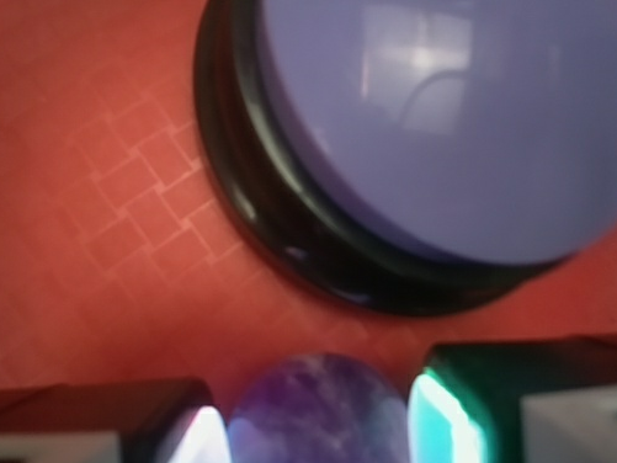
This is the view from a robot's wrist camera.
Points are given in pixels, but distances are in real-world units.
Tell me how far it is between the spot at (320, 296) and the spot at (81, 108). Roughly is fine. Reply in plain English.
I get 6 cm.

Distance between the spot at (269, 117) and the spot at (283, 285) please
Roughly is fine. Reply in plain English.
4 cm or so.

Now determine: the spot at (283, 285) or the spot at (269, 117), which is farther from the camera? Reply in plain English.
That's the spot at (283, 285).

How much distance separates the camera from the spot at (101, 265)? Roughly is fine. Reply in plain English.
Roughly 8 cm.

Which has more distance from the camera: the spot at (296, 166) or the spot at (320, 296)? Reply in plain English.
The spot at (320, 296) is more distant.

